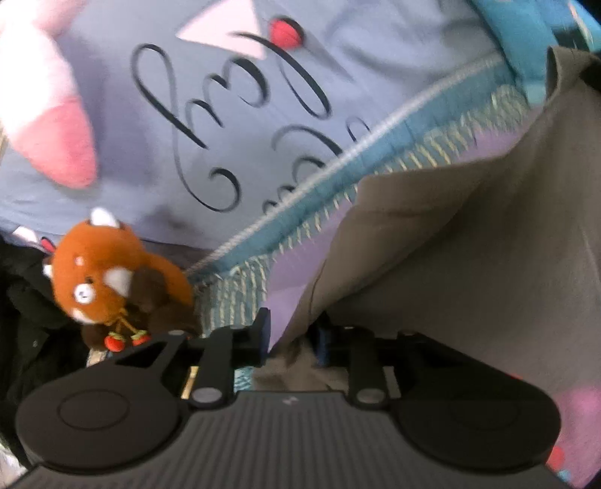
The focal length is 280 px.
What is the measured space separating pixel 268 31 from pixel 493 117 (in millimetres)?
281

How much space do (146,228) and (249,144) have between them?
0.221 meters

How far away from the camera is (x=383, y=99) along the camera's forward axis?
0.969 feet

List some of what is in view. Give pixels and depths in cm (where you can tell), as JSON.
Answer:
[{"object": "red panda plush", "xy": [101, 271], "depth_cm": 26.6}, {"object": "large pink plush", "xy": [56, 132]}, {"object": "grey-blue pillow", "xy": [338, 56], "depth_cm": 26.9}, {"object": "grey T-shirt", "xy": [451, 271]}]

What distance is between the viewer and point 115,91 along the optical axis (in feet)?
0.942

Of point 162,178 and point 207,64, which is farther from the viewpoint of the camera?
point 162,178

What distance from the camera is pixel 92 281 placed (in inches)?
10.21

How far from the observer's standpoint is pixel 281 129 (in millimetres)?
328

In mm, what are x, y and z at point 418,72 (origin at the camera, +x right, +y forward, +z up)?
(155, 267, 210)

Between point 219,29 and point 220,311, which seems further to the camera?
point 220,311

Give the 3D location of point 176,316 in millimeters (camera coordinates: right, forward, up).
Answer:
(-136, 309, -84)

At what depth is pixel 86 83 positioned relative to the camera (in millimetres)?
271

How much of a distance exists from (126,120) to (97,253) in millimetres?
190

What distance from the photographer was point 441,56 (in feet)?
0.815

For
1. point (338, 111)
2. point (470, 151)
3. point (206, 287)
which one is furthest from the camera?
point (206, 287)

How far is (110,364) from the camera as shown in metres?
0.064

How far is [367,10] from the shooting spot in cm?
22.9

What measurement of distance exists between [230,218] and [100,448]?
1.242 feet
